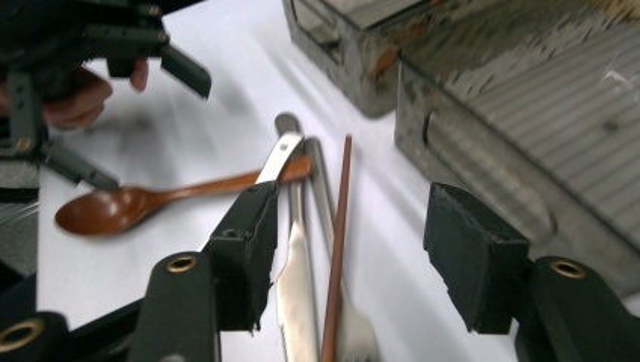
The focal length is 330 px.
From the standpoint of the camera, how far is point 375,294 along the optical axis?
18.5cm

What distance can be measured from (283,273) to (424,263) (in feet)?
0.28

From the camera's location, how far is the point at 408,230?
204 mm

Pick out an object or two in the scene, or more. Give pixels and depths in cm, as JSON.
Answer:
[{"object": "knife", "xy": [298, 279], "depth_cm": 19.4}]

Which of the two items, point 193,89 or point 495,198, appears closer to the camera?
point 495,198

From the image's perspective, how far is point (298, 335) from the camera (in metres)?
0.18

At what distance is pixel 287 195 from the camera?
0.23 m

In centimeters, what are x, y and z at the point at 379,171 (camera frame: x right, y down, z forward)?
(4.2, -0.7, 23.3)

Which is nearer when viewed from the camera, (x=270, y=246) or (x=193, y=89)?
(x=270, y=246)

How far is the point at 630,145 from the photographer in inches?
8.41

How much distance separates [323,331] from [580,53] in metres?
0.30

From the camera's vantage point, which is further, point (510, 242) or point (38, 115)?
point (38, 115)

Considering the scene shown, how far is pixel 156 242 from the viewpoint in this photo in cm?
22.7

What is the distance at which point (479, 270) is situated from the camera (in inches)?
2.87

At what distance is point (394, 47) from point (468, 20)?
0.04m

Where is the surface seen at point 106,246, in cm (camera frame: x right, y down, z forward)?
(-15.1, 4.7, 23.1)

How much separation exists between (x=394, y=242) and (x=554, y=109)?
0.16 m

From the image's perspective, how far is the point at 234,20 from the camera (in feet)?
1.26
